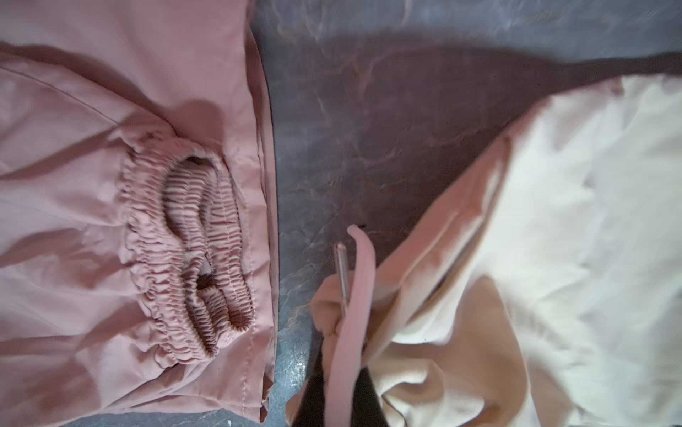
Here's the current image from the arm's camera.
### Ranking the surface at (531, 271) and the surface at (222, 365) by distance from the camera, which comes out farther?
surface at (222, 365)

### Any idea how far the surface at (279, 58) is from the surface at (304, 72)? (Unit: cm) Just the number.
2.3

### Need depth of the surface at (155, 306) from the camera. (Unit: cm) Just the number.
17.0

